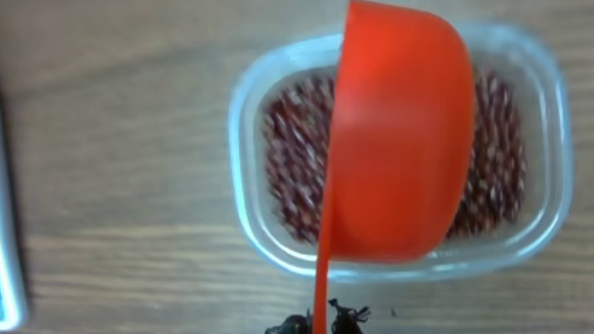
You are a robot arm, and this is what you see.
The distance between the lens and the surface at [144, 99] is 31.2 cm.
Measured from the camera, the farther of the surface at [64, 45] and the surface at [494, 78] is the surface at [64, 45].
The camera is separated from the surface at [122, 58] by 31.3 cm.
